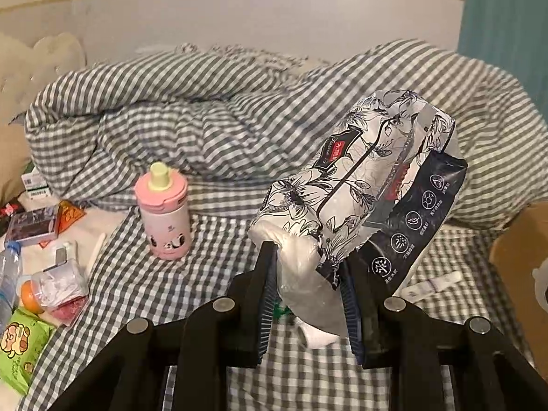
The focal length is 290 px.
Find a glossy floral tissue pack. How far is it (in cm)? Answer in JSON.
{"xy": [381, 185], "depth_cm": 13.6}
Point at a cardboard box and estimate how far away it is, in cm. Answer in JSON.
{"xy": [516, 261], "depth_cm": 34.4}
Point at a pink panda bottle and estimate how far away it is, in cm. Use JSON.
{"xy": [160, 189], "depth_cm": 38.2}
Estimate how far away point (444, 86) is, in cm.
44.8
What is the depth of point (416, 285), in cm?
41.4
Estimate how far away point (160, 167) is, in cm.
38.3
